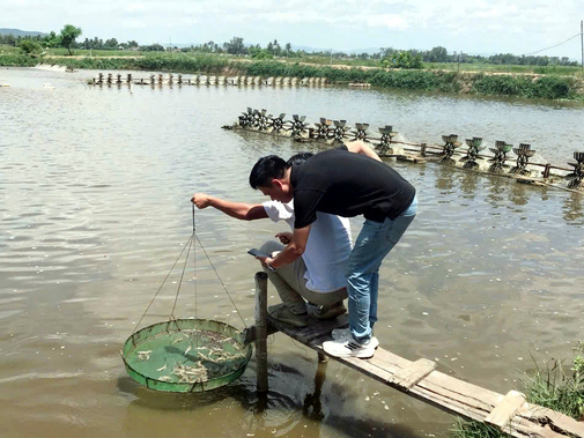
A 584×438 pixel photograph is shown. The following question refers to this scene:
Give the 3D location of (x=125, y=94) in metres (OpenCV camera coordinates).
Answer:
(-11.48, -8.64, 38.70)

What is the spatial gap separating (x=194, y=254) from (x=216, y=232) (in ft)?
3.34

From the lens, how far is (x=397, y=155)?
1721 centimetres

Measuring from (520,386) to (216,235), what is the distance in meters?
5.44

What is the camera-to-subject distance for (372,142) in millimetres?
19675

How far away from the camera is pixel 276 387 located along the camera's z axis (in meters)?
5.13

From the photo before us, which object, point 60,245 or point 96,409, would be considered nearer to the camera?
point 96,409

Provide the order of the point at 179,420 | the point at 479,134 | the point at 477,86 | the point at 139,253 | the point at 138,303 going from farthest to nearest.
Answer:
the point at 477,86 → the point at 479,134 → the point at 139,253 → the point at 138,303 → the point at 179,420

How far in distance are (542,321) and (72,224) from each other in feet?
24.0

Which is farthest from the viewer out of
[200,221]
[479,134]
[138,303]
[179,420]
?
[479,134]

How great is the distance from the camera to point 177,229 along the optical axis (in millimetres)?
9291

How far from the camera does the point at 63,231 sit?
8953 millimetres

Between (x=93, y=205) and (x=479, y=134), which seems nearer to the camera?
(x=93, y=205)

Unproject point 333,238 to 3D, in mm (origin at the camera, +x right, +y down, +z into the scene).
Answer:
(324, 152, 4234)

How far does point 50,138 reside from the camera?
59.0 feet

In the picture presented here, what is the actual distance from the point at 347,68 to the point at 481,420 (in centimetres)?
6580

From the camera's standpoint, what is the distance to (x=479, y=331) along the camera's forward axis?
6159 mm

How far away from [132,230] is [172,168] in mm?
5359

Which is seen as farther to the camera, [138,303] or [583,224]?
[583,224]

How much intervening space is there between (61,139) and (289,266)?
50.7 ft

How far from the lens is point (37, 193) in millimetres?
11050

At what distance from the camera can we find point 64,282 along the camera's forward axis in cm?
717

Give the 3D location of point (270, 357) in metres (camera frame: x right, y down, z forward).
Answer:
(-0.22, 1.42, 5.65)
